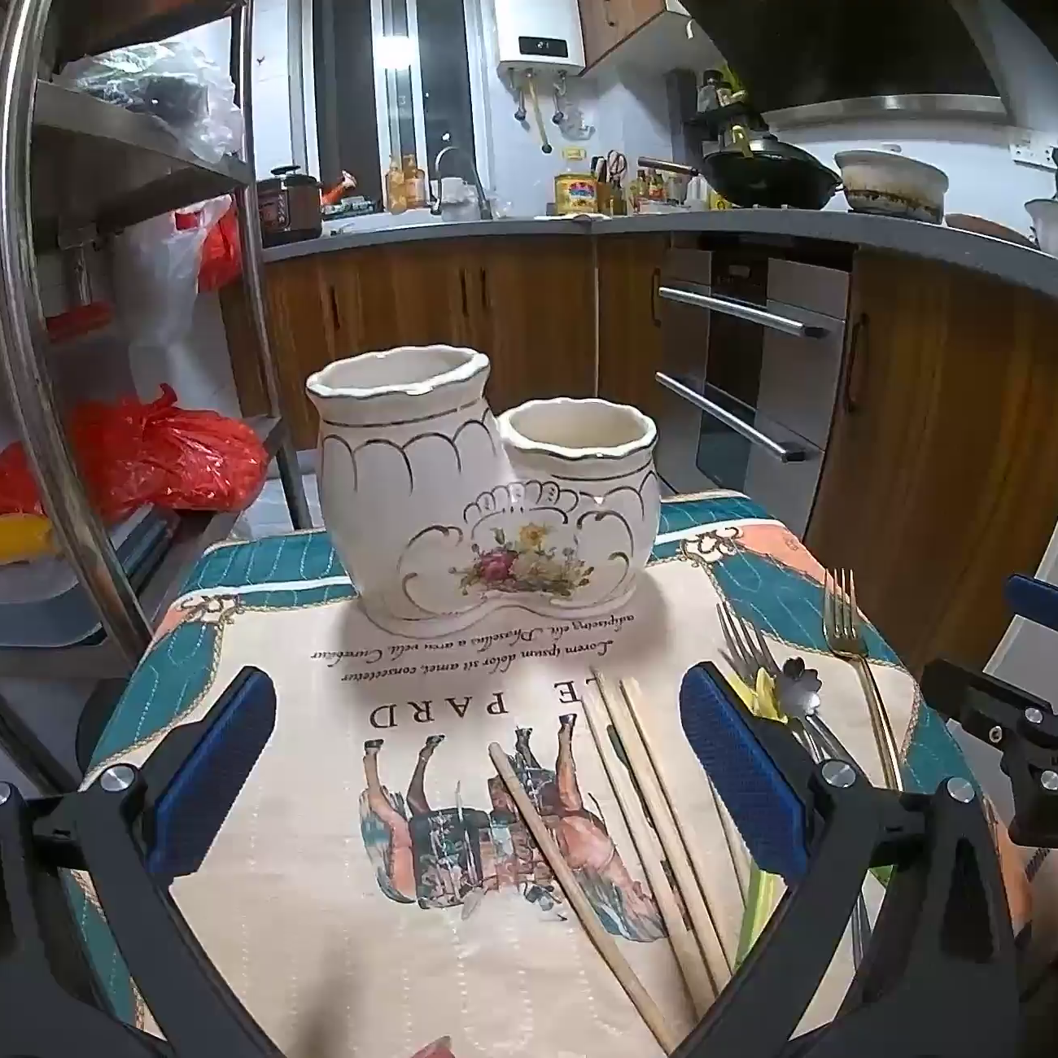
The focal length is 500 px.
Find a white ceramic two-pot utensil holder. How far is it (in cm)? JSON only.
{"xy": [480, 496], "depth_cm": 21.7}
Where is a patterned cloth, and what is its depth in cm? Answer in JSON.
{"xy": [349, 684], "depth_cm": 22.9}
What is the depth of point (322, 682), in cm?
23.0
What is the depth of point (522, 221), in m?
1.30
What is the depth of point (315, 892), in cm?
13.9
